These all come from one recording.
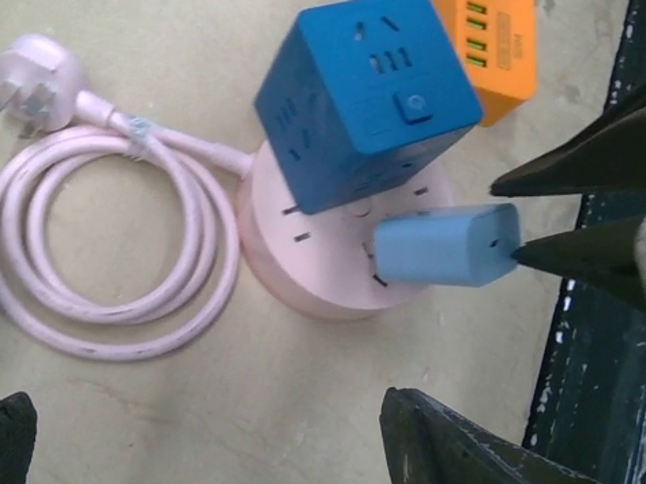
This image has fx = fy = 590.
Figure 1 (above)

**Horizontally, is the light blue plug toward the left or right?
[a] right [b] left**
[a] right

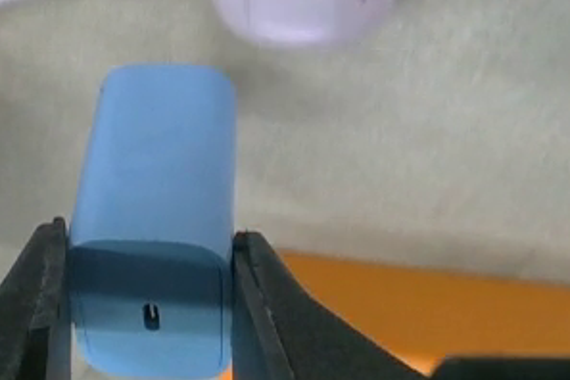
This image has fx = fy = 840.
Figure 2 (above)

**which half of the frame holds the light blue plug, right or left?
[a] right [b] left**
[b] left

